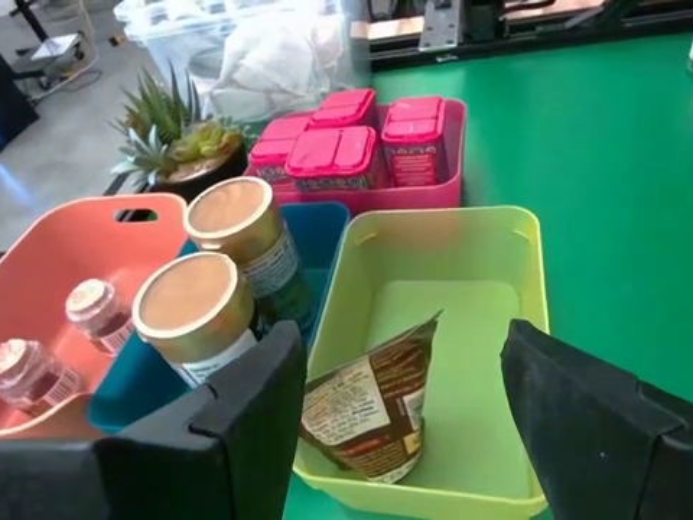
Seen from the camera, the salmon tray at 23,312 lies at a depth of 389 mm.
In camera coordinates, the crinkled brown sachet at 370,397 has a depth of 238 mm.
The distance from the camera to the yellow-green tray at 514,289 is 355 mm.
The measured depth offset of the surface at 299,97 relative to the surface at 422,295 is 207 mm.
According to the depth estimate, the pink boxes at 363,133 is 370 mm from the camera.
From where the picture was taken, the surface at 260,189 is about 306 mm away.
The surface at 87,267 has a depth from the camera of 442 mm.
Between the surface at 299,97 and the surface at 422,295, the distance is 331 mm.
